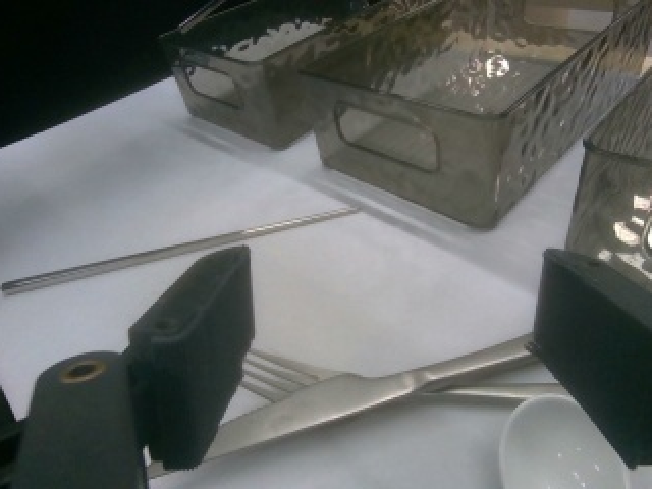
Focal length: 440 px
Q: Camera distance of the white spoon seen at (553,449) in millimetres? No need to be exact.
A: ~157 millimeters
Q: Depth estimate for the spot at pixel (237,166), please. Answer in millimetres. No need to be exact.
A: ~376 millimeters
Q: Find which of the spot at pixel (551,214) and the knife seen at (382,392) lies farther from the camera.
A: the spot at pixel (551,214)
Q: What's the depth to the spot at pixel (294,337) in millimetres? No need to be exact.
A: ~234 millimeters
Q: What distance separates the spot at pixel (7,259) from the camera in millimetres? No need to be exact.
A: ~335 millimeters
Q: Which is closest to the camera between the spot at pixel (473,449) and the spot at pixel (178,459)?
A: the spot at pixel (178,459)
